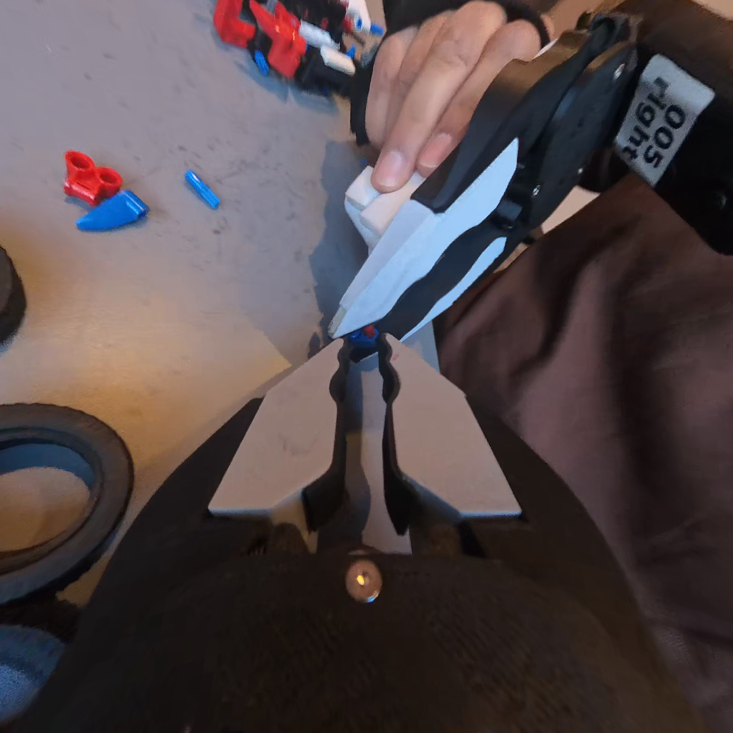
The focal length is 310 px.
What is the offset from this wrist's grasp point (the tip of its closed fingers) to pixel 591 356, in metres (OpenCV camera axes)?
(0.146, 0.008, 0.047)

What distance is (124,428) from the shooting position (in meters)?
0.101

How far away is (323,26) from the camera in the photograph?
7.69 inches

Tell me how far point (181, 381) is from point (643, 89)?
0.215m

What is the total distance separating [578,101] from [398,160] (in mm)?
66

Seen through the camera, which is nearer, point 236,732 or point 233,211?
point 236,732

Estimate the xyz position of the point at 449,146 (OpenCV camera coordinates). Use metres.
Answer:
(0.033, -0.087, 0.121)

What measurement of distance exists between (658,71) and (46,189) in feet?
0.740

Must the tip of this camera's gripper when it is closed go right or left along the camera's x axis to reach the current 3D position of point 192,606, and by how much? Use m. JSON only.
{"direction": "left", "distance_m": 0.026}

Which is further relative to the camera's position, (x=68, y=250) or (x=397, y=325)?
(x=397, y=325)

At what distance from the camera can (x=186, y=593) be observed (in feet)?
0.158

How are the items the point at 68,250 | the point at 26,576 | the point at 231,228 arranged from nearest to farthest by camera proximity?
the point at 26,576 < the point at 68,250 < the point at 231,228

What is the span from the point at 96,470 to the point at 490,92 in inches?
6.46

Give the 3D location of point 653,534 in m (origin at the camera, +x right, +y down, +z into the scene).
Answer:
(0.152, 0.088, 0.162)

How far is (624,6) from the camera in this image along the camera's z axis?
12.3cm

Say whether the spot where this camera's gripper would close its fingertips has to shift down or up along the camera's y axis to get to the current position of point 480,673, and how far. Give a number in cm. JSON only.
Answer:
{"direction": "down", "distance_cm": 5.6}

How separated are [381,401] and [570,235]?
205mm

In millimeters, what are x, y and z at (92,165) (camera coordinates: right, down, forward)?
(-96, -71, 108)

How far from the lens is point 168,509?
64 mm

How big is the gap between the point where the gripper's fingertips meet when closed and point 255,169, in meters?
0.106

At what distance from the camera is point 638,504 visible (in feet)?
0.554

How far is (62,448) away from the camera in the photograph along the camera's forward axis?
3.44 inches

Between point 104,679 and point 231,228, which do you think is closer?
point 104,679

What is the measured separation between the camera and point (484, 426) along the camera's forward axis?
0.278 feet

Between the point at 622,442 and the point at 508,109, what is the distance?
7.18 inches

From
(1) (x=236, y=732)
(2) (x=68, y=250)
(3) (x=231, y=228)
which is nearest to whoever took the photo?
(1) (x=236, y=732)

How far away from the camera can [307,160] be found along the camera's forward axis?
0.188 metres
